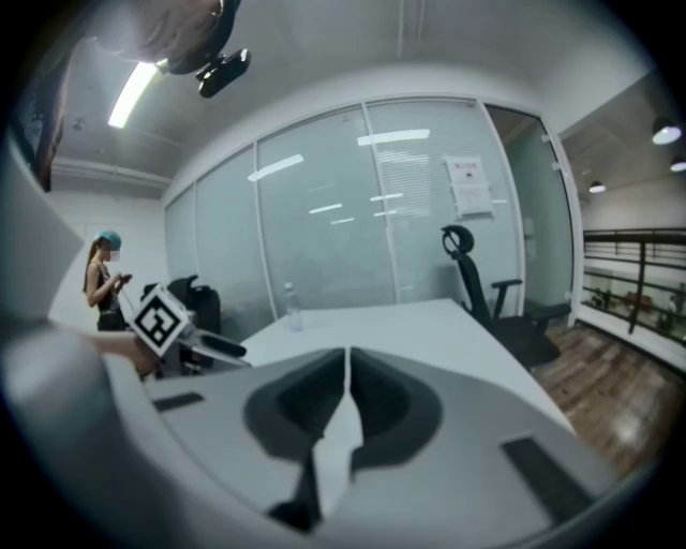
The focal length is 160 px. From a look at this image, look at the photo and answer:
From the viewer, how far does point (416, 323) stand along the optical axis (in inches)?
24.81

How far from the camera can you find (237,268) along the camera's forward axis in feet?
4.775

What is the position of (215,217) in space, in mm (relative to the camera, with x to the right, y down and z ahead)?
(-1462, -601, 1458)

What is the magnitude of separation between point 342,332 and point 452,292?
3.019ft

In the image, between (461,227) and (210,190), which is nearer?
(461,227)

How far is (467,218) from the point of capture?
0.995m

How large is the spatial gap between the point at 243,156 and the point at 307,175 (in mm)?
873

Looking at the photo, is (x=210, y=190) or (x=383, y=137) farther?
(x=210, y=190)

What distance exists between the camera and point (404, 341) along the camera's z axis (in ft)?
1.702

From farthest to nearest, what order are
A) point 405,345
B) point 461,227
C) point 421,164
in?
point 421,164 → point 461,227 → point 405,345

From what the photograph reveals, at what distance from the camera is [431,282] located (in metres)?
1.106

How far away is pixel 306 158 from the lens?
1.188 m

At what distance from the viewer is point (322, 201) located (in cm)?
120.3

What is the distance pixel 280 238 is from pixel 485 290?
1723 mm

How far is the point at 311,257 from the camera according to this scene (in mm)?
1274

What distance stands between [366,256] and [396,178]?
631mm

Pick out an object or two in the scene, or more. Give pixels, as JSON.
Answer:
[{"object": "person", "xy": [108, 286]}]

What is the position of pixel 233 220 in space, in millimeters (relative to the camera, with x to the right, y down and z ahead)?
(-1164, -518, 1407)
